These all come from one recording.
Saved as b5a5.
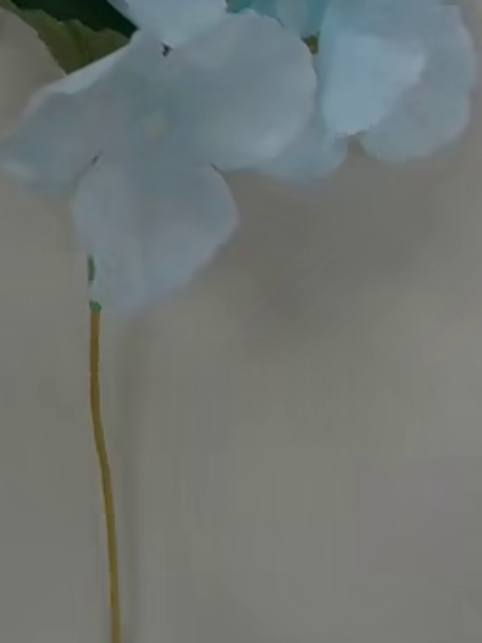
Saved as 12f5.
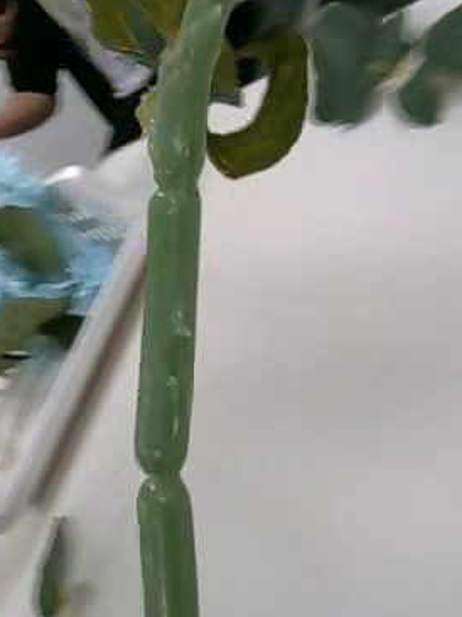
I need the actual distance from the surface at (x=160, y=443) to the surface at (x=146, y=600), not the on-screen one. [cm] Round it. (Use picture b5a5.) Close to 6 centimetres.
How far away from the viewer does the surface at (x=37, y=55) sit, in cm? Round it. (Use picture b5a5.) 22 centimetres or so.
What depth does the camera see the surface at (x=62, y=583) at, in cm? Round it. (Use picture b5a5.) Maybe 26 centimetres.
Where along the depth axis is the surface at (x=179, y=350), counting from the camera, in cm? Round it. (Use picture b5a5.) About 23 centimetres.
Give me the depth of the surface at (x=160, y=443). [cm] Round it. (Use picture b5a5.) It's about 24 centimetres away.
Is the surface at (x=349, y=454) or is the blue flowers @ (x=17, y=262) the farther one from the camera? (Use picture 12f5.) The blue flowers @ (x=17, y=262) is the farther one.
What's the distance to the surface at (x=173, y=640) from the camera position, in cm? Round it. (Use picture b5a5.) Estimated at 25 centimetres.
